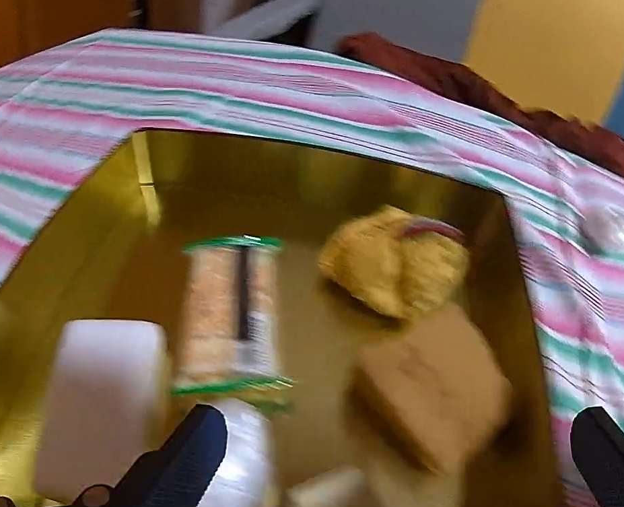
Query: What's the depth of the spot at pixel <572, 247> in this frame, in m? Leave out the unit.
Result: 0.299
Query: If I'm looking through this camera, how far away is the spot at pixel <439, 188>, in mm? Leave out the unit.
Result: 266
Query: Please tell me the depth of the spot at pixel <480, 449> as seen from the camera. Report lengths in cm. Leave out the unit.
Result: 18.5
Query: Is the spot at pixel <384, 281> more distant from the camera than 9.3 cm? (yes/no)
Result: yes
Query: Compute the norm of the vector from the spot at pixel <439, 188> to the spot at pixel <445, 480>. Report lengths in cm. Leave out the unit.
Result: 18.3
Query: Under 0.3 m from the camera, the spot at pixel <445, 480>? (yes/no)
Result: yes
